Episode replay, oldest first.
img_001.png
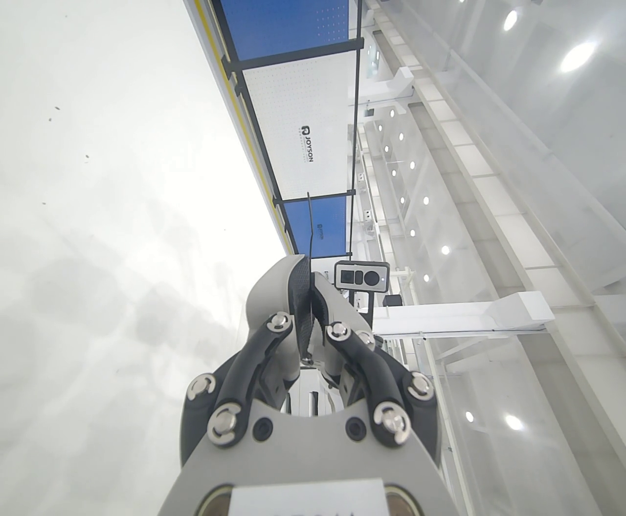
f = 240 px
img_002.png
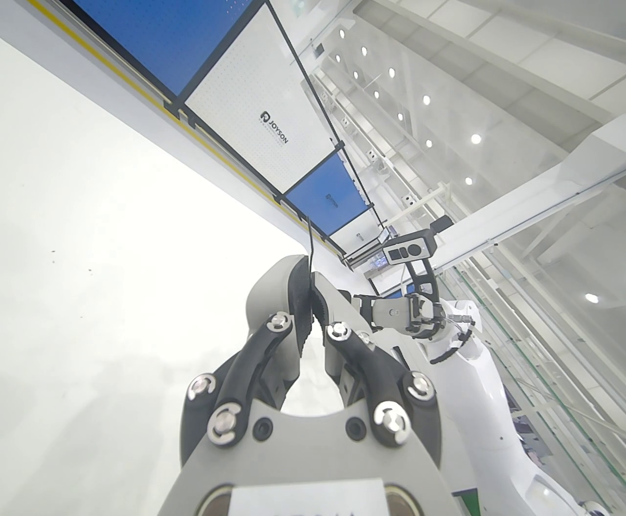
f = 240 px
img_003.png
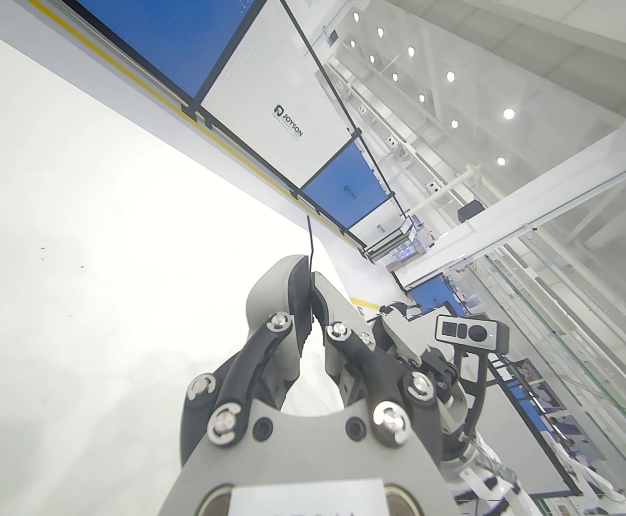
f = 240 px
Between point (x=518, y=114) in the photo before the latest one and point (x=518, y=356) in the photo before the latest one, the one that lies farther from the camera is point (x=518, y=356) in the photo before the latest one.
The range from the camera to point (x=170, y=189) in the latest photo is 0.3 metres.
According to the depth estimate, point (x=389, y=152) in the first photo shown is 6.2 metres from the camera.
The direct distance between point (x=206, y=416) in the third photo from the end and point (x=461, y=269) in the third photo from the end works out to 5.1 metres.
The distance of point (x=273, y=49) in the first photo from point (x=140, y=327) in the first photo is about 2.2 metres.
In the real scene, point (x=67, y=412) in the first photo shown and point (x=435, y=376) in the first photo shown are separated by 5.6 metres, point to point.
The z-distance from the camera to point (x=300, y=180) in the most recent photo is 2.5 metres.
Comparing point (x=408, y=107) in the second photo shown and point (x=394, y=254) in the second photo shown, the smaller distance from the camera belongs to point (x=394, y=254) in the second photo shown.
